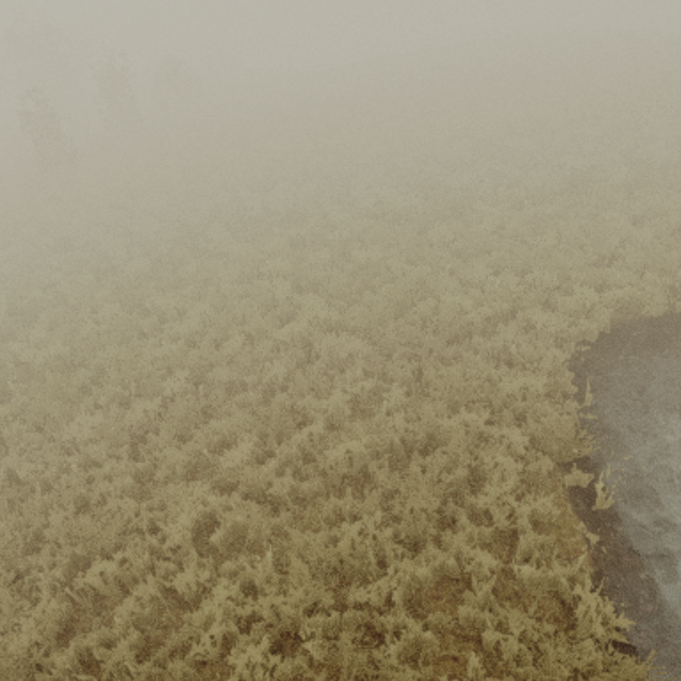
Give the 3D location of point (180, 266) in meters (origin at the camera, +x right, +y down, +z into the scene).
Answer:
(-4.02, -1.85, 13.82)

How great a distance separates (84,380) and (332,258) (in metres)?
5.86

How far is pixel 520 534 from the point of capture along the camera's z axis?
6.71 m

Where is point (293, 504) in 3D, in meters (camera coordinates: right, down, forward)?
(-0.63, 2.11, 7.47)

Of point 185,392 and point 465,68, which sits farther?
point 465,68

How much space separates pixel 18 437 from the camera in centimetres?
887

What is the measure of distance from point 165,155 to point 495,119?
13284 millimetres

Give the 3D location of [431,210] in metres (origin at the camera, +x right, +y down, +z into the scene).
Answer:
(2.26, -3.30, 14.23)

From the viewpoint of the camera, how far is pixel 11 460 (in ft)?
27.1

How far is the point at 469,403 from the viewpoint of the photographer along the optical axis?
27.5 ft

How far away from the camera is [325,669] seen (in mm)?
5200

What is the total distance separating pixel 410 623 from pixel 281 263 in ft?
27.0

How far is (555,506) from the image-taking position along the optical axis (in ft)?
21.8

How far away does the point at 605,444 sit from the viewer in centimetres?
784

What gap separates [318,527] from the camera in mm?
7129

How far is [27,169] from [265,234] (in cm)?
1612

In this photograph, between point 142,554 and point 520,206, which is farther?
point 520,206

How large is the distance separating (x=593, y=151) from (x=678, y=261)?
25.0 ft

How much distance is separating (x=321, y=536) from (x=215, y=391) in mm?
3121

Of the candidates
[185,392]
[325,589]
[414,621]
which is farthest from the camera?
[185,392]

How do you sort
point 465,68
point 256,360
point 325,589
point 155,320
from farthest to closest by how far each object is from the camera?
point 465,68
point 155,320
point 256,360
point 325,589

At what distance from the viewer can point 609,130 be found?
19.1 metres

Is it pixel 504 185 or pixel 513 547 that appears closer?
pixel 513 547
